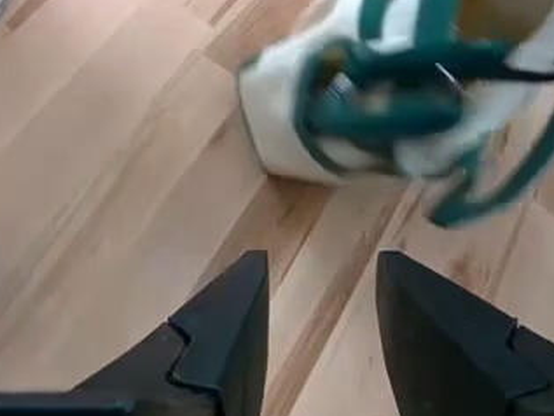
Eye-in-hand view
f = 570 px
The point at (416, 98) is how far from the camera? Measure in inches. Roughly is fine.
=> About 9 inches
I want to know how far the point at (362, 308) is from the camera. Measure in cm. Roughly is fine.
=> About 37 centimeters
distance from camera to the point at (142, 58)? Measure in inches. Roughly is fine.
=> About 14 inches
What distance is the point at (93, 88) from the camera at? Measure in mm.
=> About 346 millimeters
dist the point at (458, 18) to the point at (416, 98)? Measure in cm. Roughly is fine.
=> About 4 centimeters
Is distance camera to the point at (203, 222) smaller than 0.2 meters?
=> No
